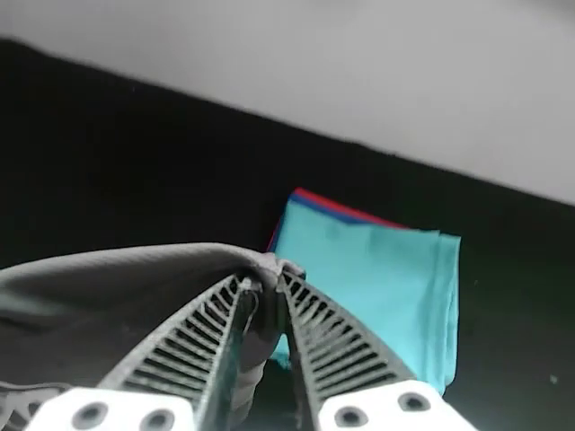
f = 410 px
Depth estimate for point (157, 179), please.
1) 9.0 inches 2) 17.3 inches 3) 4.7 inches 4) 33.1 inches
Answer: 2)
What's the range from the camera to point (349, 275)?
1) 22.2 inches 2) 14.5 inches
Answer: 2)
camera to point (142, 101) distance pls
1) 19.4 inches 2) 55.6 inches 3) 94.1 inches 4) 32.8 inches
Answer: 1)
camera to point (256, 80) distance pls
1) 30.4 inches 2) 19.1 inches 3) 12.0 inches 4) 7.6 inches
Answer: 2)
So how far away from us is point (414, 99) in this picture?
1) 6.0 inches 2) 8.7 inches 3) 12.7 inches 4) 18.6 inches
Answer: 4)
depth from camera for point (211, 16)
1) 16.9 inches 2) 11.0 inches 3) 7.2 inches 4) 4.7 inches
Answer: 1)
